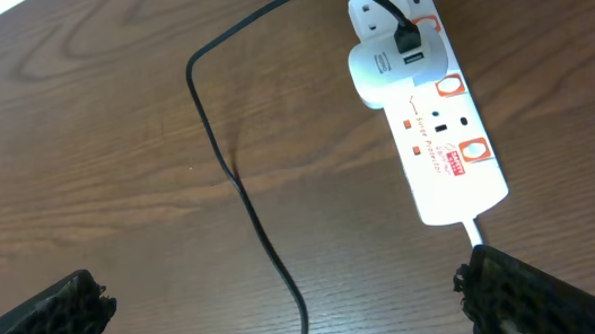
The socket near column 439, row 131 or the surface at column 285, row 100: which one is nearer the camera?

socket near column 439, row 131

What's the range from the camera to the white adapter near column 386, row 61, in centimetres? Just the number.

27.3

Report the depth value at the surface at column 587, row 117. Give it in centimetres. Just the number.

28.9

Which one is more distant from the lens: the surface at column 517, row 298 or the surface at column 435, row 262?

surface at column 435, row 262

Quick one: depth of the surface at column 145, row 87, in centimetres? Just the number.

39.8

